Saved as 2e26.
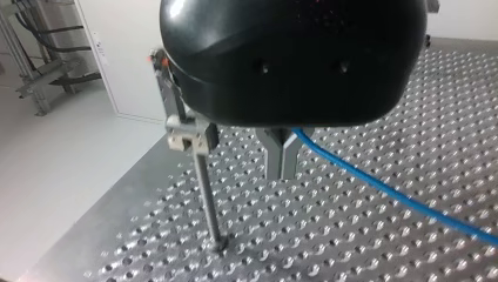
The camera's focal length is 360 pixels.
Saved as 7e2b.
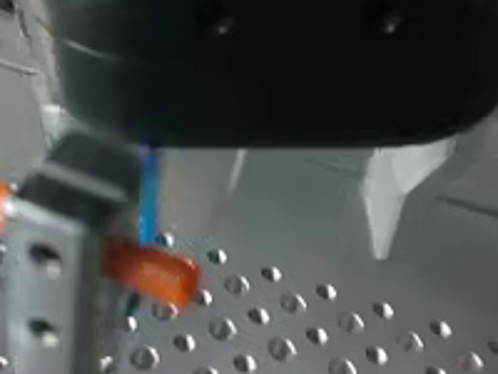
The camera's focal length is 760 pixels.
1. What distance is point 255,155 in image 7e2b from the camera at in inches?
12.2
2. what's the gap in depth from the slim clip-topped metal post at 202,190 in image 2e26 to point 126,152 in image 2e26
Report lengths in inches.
53.2
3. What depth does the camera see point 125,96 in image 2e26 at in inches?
67.7
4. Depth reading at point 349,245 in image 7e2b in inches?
11.2
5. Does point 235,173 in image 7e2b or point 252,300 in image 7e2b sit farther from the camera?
point 235,173 in image 7e2b
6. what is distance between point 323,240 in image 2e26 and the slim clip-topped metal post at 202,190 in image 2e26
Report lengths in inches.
4.3
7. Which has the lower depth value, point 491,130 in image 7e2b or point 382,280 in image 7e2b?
point 382,280 in image 7e2b
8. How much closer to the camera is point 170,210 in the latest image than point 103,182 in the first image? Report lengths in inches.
46.6
